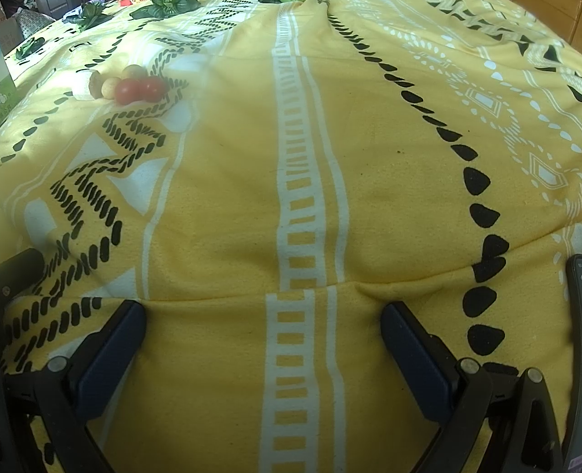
In terms of distance to the camera, between the surface at x=371, y=290 and the surface at x=375, y=101 the larger belongs to the surface at x=375, y=101.
The depth of the surface at x=99, y=37 is 12 inches.
Out of the surface at x=86, y=56 and the surface at x=186, y=168, closest to the camera is the surface at x=186, y=168.
Weighing the surface at x=418, y=320 against the surface at x=203, y=459 for camera distance, the nearer is the surface at x=203, y=459.
A string stretched from the surface at x=203, y=459 to the surface at x=375, y=101 would measure 8 inches.
The real-world distance between the surface at x=86, y=56 and the surface at x=371, y=290 is approximately 16 inches.
From the surface at x=186, y=168 to the surface at x=418, y=320 it is 5 inches.
